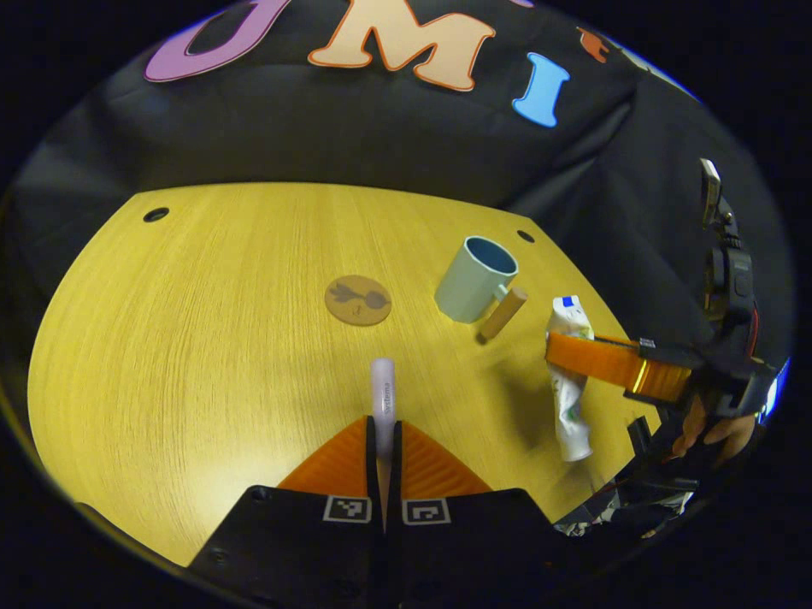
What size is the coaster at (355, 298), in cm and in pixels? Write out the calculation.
True size ≈ 7.4 cm
Edge pixels: (325, 300), (390, 300)
Size in the image = 390 - 325 = 65 px
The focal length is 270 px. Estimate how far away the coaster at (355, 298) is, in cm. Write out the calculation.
Distance = focal length * true size / size in the image = 270 * 7.4 / 65 = 30.7 cm
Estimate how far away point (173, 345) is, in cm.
19.8
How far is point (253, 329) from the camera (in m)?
0.241
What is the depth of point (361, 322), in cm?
28.4
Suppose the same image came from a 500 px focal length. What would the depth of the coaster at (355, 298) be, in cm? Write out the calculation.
Distance = focal length * true size / size in the image = 500 * 7.4 / 65 = 56.9 cm
